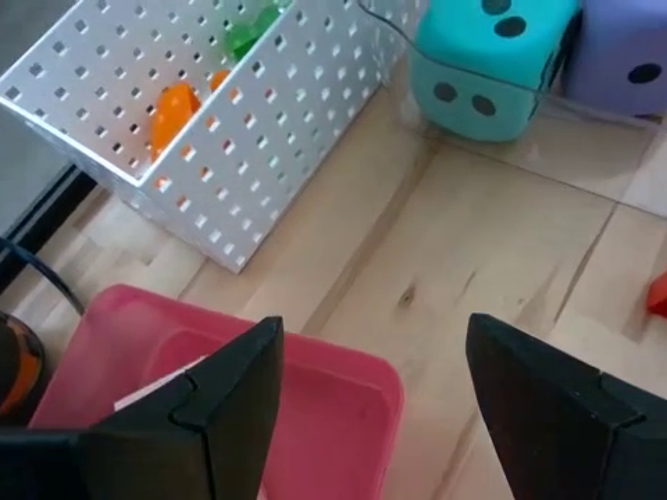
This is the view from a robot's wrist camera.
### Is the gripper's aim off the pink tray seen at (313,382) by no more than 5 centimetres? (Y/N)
N

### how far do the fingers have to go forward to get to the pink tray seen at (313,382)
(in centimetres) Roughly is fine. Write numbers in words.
fourteen centimetres

